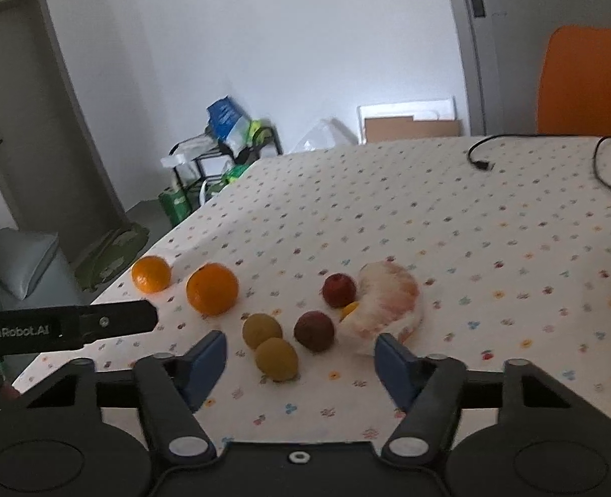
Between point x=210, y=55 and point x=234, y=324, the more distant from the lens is point x=210, y=55.
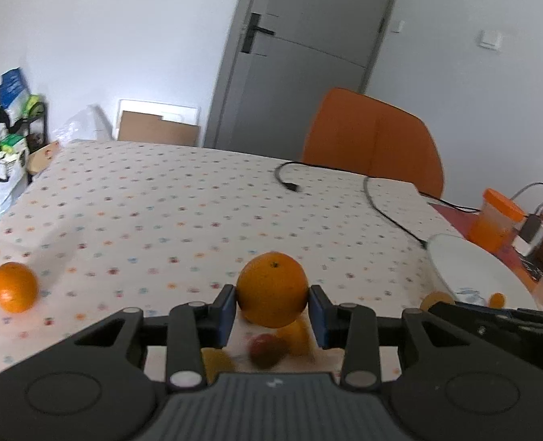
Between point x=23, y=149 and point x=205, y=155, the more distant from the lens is point x=23, y=149.
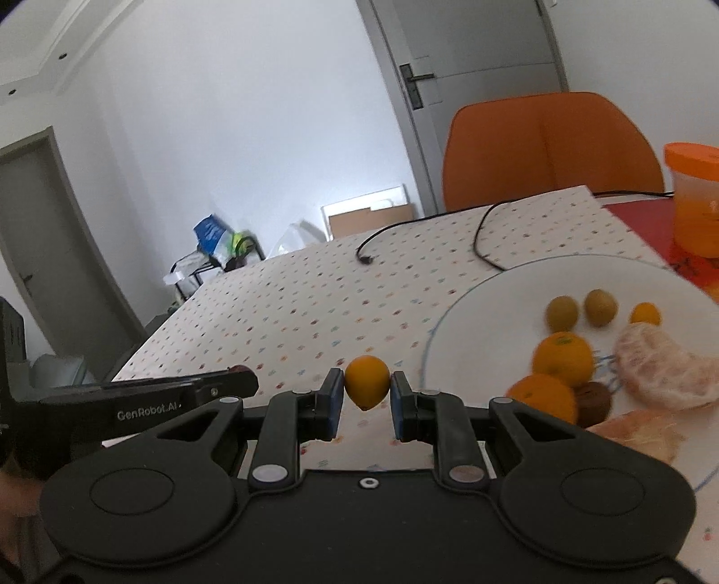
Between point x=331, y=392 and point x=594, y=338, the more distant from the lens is point x=594, y=338.
